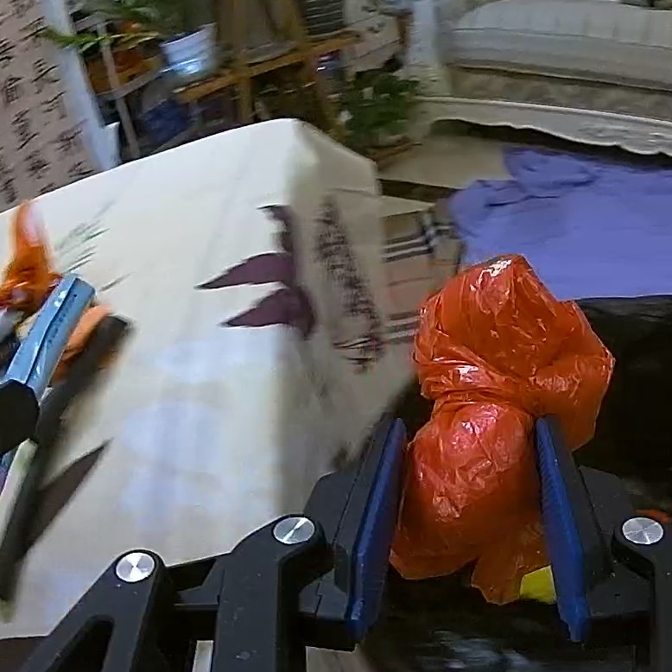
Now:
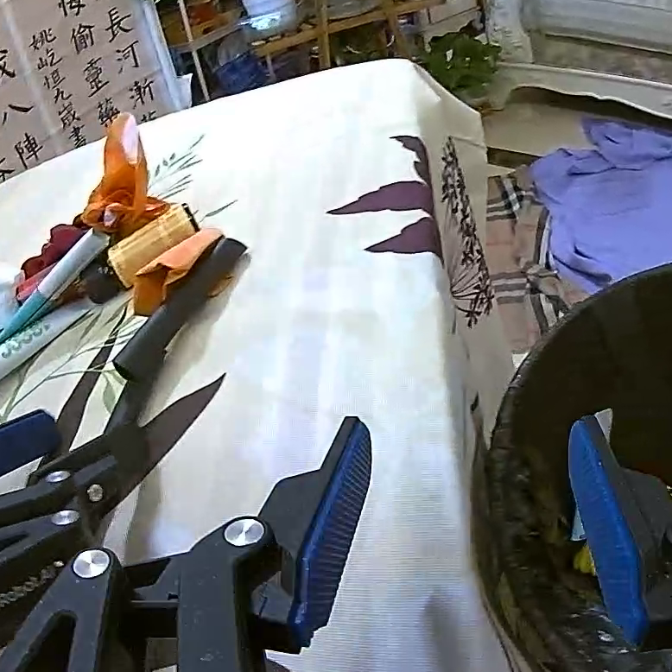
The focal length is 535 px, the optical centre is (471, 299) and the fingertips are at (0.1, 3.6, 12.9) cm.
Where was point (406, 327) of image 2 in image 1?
[249, 397]
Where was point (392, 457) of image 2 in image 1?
[232, 511]
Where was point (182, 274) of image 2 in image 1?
[74, 351]
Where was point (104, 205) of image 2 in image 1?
[14, 283]
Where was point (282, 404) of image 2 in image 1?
[151, 468]
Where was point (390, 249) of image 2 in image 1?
[244, 322]
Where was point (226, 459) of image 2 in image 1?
[108, 515]
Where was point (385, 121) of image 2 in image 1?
[259, 190]
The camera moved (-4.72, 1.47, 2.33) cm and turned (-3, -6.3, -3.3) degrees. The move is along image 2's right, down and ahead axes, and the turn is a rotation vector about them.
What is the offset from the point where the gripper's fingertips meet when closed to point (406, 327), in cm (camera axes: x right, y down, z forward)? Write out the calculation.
In image 1: (249, 397)
Lens distortion: too large to triangulate
Estimated depth ~ 19.3 cm
Right of the camera = (x - centre x) * depth / focal length = (406 - 471) * 19.3 / 535 = -2.3 cm
Down from the camera = (y - centre y) * depth / focal length = (327 - 299) * 19.3 / 535 = 1.0 cm
From the fingertips = (right, down, depth) - fingertips = (-2.3, 1.0, 19.3) - (0.1, 3.6, 12.9) = (-2.4, -2.6, 6.4) cm
Is that point where the fingertips would close? no
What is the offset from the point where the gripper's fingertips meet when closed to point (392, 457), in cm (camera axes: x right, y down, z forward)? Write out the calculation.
In image 1: (232, 511)
Lens distortion: too large to triangulate
Estimated depth ~ 15.4 cm
Right of the camera ~ -2.4 cm
Down from the camera ~ 4.7 cm
From the fingertips = (right, down, depth) - fingertips = (-2.4, 4.7, 15.4) - (0.1, 3.6, 12.9) = (-2.5, 1.1, 2.5) cm
Is that point where the fingertips would close? no
